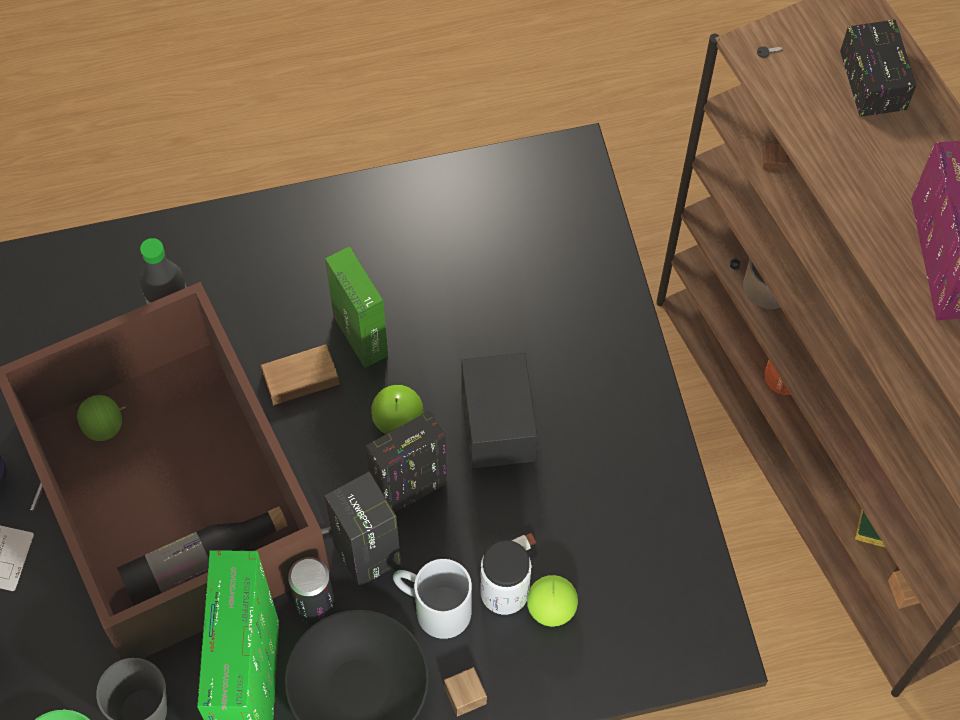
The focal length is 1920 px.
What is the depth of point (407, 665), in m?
2.555
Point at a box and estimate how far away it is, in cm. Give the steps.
Position in the image: (409, 461)
Endpoints: (376, 481), (445, 442)
Apparent size = √((445 - 376)² + (481 - 442)²) = 79 px
Physical size ≈ 10.4 cm
Depth = focal length × physical size / apparent size = 1920 × 10.4 / 79 = 252.8 cm
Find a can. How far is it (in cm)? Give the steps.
Position in the image: (311, 589)
Endpoints: (293, 594), (331, 585)
Apparent size = √((331 - 293)² + (594 - 585)²) = 39 px
Physical size ≈ 5.0 cm
Depth = focal length × physical size / apparent size = 1920 × 5.0 / 39 = 246.2 cm
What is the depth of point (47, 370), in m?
2.610
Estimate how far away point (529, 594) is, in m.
2.572
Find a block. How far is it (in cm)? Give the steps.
Position in the image: (300, 374)
Endpoints: (267, 385), (333, 363)
Apparent size = √((333 - 267)² + (385 - 363)²) = 70 px
Physical size ≈ 9.9 cm
Depth = focal length × physical size / apparent size = 1920 × 9.9 / 70 = 271.5 cm
